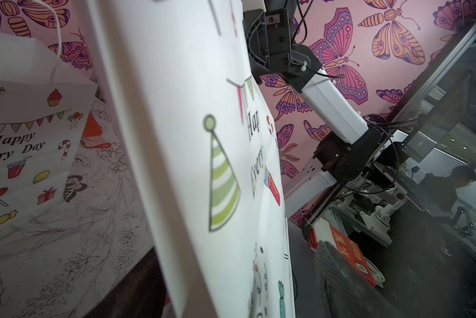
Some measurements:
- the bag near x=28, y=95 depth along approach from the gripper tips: 8.2 in
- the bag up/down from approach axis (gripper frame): Up: 0.3 in
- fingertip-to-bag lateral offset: Left: 11.6 in
